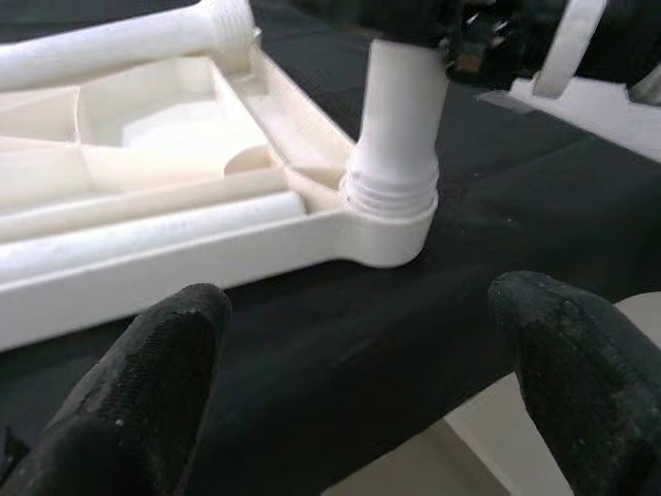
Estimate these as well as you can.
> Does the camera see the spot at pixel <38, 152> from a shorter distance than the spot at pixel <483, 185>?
Yes.
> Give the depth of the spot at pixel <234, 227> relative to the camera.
It's 20.9 cm away.
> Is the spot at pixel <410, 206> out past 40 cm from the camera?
No.
